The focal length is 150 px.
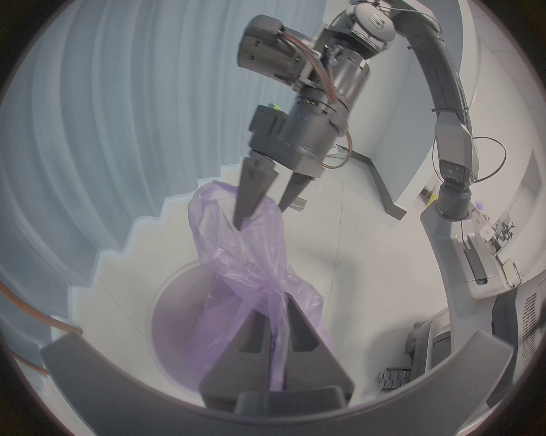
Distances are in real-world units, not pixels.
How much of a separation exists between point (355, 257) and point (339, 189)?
58.1 cm

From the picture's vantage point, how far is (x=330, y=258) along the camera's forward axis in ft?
1.91

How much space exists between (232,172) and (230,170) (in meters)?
0.03

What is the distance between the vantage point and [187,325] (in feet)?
0.74

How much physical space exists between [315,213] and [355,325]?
1.805ft

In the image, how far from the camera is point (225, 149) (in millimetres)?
837

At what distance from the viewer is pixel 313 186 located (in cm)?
97.8

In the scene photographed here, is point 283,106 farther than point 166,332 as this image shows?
Yes

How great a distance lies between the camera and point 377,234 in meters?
0.75

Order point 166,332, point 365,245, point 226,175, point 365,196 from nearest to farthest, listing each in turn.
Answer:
point 166,332 < point 365,245 < point 226,175 < point 365,196

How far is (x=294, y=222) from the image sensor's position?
0.70m

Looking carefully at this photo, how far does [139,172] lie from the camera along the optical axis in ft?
1.27

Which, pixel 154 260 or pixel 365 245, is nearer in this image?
pixel 154 260

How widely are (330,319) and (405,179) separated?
3.410 ft

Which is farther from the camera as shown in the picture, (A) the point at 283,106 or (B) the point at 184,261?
(A) the point at 283,106

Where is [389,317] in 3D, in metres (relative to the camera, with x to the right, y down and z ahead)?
(0.462, 0.397, 0.415)

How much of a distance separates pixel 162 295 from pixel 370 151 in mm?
2305

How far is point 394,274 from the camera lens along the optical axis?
561mm

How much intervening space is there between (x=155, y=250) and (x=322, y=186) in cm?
102.6

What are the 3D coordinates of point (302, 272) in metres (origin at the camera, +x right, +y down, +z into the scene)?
(0.109, 0.200, 0.520)

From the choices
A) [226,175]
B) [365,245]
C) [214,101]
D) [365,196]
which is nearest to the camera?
[214,101]

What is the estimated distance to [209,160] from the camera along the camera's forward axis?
2.370ft

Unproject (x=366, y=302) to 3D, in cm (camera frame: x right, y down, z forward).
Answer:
(36.2, 32.6, 45.7)
